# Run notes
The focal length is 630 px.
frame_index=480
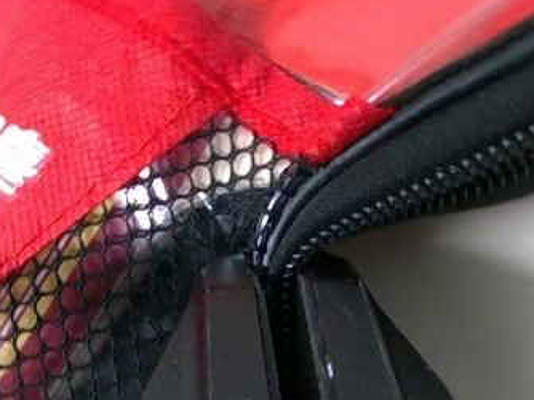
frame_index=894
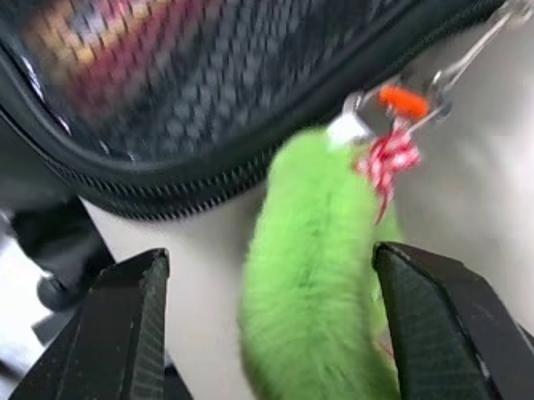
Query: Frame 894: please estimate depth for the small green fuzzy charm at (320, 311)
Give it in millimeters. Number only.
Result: 92
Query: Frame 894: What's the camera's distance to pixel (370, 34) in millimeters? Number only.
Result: 135
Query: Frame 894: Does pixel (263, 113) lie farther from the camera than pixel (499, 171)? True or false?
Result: false
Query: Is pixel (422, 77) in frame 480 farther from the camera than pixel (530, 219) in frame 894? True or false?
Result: false
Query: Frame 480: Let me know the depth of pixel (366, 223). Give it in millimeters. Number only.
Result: 82
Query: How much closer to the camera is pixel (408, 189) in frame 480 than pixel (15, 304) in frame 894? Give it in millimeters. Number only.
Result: 898
